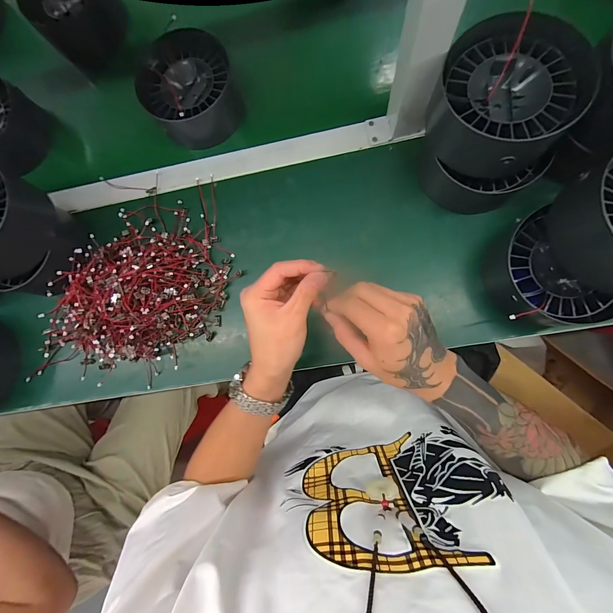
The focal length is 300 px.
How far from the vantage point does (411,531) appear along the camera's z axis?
220 mm

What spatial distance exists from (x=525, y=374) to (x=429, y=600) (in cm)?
91.6

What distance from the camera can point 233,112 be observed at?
1.588 ft

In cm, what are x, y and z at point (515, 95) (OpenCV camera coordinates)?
(22.5, -22.8, 32.1)

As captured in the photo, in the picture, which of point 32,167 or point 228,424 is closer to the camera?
point 228,424

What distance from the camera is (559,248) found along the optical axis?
1.143 feet

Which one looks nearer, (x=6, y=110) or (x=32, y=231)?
(x=32, y=231)

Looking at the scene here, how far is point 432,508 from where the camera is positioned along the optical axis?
0.25 m

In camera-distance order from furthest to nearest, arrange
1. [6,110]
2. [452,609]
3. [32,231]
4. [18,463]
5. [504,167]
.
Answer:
[18,463], [6,110], [32,231], [504,167], [452,609]

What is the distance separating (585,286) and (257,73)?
54.6cm

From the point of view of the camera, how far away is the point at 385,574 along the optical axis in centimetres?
19.0

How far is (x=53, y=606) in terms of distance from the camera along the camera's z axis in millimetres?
421

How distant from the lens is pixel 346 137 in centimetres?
43.8

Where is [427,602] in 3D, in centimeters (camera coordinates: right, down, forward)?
(6.9, 17.1, 17.2)

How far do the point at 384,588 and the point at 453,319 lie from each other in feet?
0.99

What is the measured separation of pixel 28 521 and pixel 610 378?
159.9cm

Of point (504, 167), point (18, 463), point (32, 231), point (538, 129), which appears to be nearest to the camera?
point (538, 129)

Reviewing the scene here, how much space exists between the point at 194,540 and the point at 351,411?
0.812 feet

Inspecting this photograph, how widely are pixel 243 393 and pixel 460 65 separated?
16.28 inches

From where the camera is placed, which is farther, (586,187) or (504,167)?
(504,167)

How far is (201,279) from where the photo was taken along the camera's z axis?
43.1cm

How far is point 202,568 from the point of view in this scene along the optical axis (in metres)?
0.21

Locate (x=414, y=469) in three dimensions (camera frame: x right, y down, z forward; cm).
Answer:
(10.7, 16.1, 29.6)
